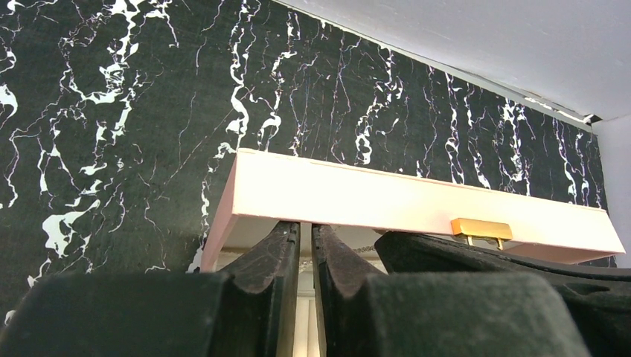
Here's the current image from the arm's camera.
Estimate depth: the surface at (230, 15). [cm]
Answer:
Approximately 41.0 centimetres.
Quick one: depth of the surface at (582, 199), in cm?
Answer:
Approximately 58.8 centimetres.
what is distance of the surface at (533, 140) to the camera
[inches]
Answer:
Approximately 22.7 inches.
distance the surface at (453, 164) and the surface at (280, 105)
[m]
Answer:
Approximately 0.279 metres.
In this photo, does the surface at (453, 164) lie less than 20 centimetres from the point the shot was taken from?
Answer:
No.
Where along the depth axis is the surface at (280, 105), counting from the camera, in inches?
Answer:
Approximately 16.0 inches.
